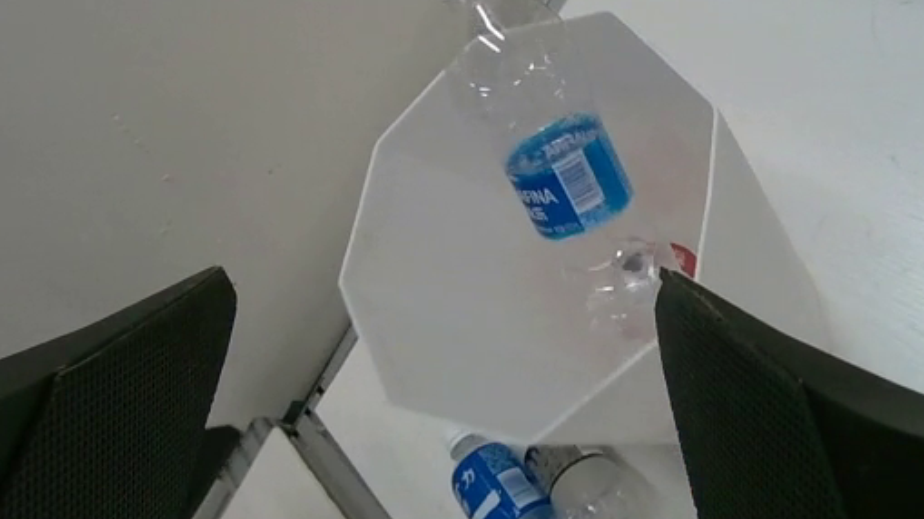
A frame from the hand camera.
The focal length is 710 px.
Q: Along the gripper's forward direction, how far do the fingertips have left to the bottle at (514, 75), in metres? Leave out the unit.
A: 0.221
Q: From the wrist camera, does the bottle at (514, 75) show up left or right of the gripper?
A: right
